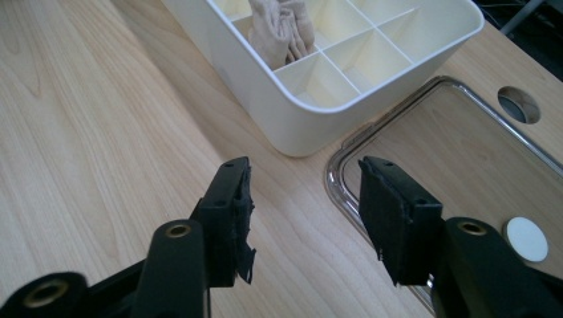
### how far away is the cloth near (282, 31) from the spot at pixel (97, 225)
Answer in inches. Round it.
roughly 7 inches

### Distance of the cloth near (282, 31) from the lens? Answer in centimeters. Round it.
Roughly 20 centimeters.

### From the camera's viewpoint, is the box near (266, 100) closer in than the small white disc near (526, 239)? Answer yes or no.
Yes.

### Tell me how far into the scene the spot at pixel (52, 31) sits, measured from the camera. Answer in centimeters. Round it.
Estimated at 25 centimeters.

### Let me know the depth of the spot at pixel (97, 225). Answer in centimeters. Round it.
Estimated at 19 centimeters.

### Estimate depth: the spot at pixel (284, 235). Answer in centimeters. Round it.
Its depth is about 21 centimeters.

